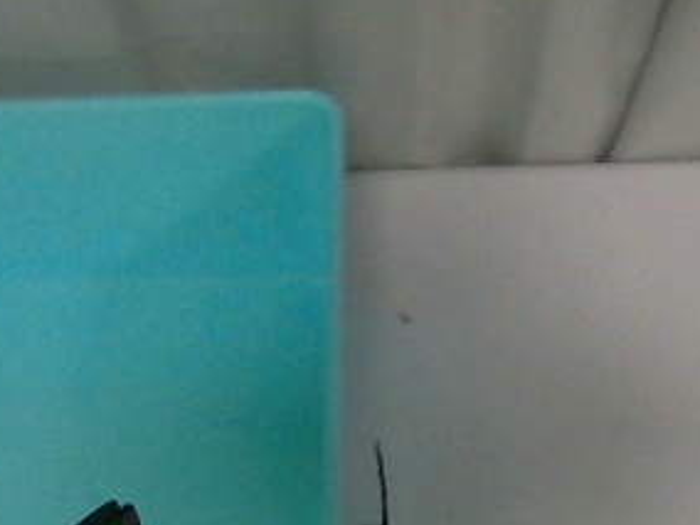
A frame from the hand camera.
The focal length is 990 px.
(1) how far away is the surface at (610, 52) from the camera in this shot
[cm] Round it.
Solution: 37
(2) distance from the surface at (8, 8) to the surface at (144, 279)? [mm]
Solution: 114
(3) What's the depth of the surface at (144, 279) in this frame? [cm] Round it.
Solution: 40
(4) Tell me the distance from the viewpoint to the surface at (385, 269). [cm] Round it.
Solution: 41
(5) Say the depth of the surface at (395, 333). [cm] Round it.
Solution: 40
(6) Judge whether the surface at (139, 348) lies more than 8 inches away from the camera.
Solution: yes
